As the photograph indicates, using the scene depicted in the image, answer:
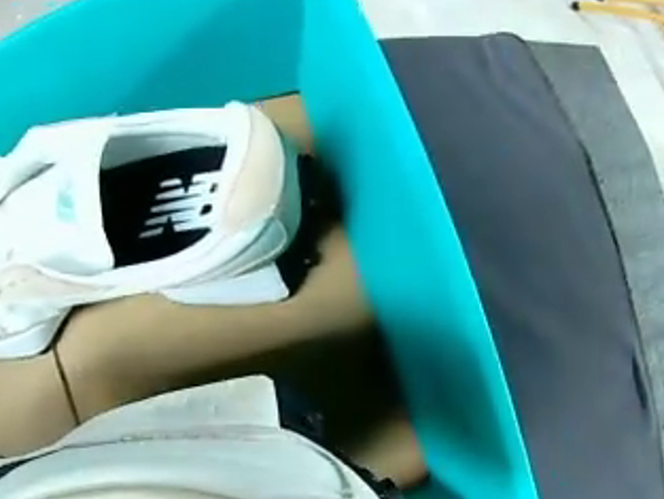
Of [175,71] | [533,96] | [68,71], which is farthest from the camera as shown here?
[533,96]

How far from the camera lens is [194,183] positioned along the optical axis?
0.760ft

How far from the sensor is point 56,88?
204 mm

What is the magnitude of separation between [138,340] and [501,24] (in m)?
1.546

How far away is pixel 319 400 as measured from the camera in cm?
26.0

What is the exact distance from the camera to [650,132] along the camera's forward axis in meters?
1.309

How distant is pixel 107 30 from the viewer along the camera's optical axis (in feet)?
0.613

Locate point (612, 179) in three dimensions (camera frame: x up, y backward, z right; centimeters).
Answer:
(7.4, -32.8, 23.4)

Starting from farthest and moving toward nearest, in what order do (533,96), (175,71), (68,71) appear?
(533,96), (175,71), (68,71)

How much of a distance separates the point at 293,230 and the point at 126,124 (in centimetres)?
9.9

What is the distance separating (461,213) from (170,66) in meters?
0.213

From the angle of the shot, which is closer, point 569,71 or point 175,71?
point 175,71

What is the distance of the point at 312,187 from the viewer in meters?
0.282

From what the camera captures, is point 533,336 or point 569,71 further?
point 569,71

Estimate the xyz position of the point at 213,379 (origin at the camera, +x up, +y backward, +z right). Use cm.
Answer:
(-7.5, -25.7, -7.4)

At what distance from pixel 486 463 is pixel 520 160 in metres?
0.242

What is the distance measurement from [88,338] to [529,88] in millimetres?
384

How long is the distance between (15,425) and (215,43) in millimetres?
273

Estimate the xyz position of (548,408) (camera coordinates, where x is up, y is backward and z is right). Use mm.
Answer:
(-108, -274, 153)

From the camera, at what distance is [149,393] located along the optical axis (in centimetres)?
25.1

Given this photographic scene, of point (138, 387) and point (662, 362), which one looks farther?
point (662, 362)

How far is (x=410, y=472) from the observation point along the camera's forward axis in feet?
0.826

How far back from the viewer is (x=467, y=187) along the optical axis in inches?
12.17
